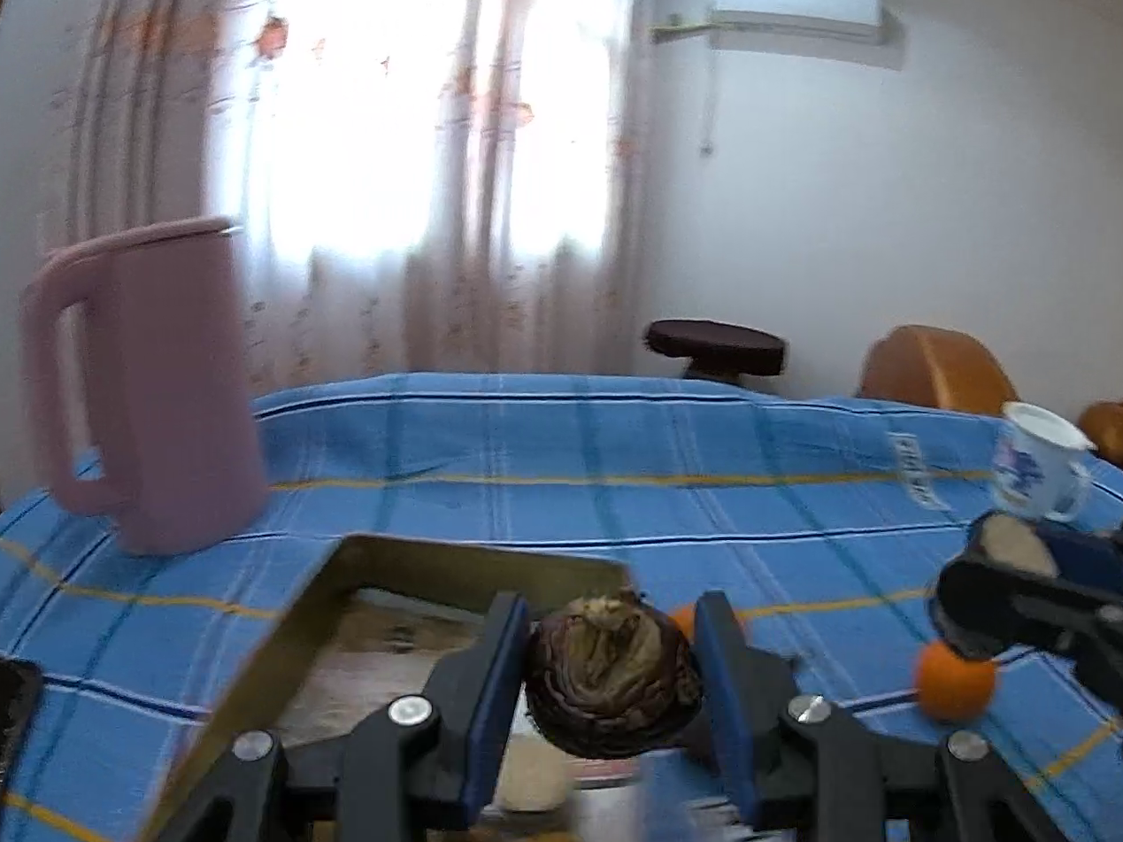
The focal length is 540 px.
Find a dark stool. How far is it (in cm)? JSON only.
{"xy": [721, 351], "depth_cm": 207.9}
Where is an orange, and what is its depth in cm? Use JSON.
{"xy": [952, 686], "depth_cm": 20.4}
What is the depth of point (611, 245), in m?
2.210
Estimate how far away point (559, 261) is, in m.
1.971
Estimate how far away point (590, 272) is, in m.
2.118
